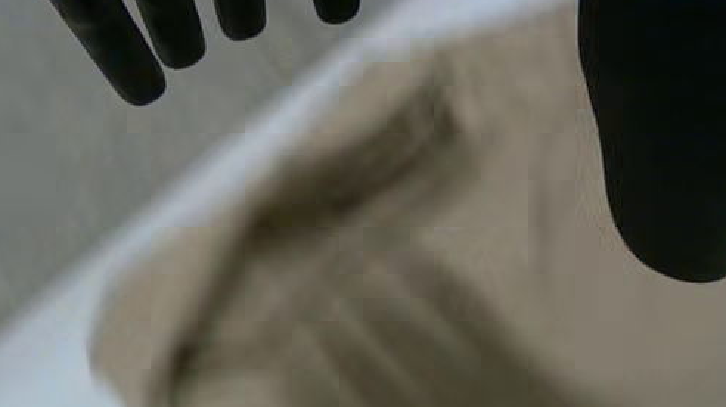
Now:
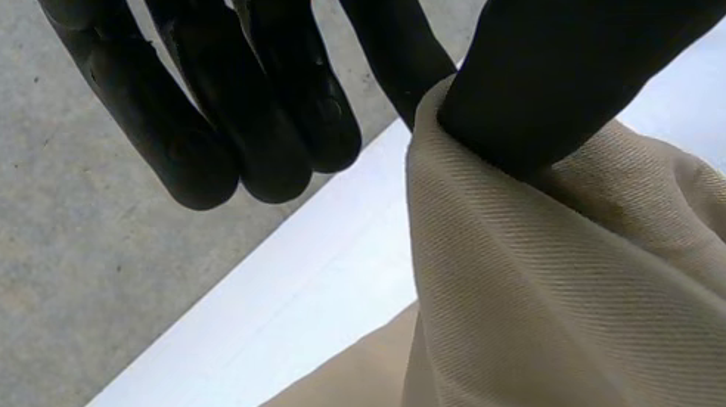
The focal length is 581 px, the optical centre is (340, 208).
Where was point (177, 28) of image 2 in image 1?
moved
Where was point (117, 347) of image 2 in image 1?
[120, 215]
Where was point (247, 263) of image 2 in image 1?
[252, 138]
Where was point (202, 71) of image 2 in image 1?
moved
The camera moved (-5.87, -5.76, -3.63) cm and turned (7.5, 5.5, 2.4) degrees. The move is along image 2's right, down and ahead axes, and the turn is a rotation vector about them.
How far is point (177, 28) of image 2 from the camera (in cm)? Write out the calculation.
In image 1: it moved, so can't triangulate
Estimated depth ≈ 12.5 cm
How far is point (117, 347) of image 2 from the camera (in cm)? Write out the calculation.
In image 1: (120, 215)
Lens distortion: small
Corrected for the turn = (120, 215) rotated by (-7.5, -5.5, -2.4) degrees = (53, 305)
Parallax in x = 53 - 117 = -64 px
Pixels from centre = 53 - 340 = -287 px
Depth = (focal length · move right - pixels from centre · move ahead) / parallax = (581 · (-5.87) - (-287) · (-3.63)) / (-64) = (-3410.47 - 1041.81) / (-64) = -4452.28 / (-64) = 69.6 cm
